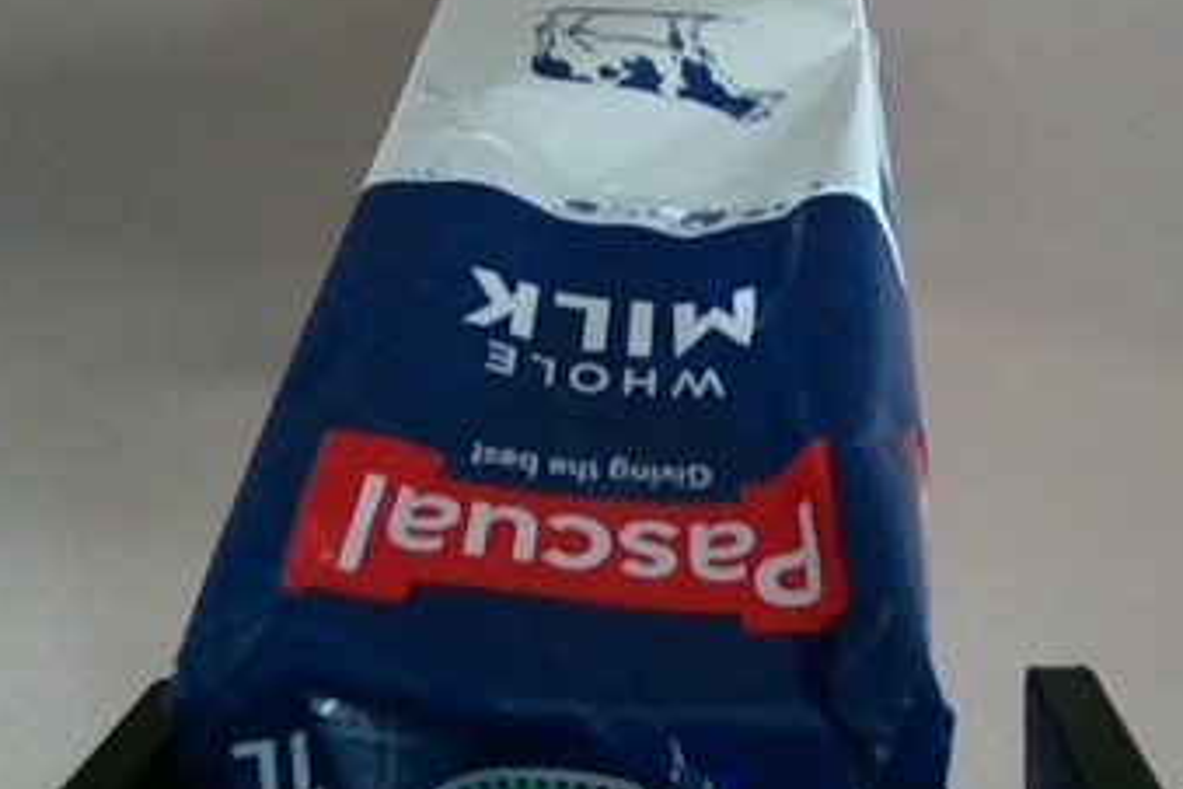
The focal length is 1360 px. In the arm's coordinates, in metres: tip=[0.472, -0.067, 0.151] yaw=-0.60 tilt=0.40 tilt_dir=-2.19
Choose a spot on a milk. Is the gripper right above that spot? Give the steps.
Milk: pixel (608, 403)
Going straight down, the gripper lands at: (662, 130)
Error right in the image ≈ 0.000 m
Error up in the image ≈ 0.041 m (measured in the arm's xy plane; from this camera angle, the point appears below the landing spot)
Image right, in the arm's axes = (cos(yaw), sin(yaw)) = (cos(-0.60), sin(-0.60)) = (0.825, -0.565)
Image up, in the arm's axes = (-sin(yaw), cos(yaw)) = (0.565, 0.825)
Move = error right · image right + error up · image up = 0.000 · (0.825, -0.565) + 0.041 · (0.565, 0.825) = (0.023, 0.034) m
Target = tip + move = (0.472, -0.067) + (0.023, 0.034) = (0.495, -0.033) m
Distance to move = √(0.023² + 0.034²) = 0.041 m
Lined up (within 0.02 m)? 0.041 ≥ 0.02, so no
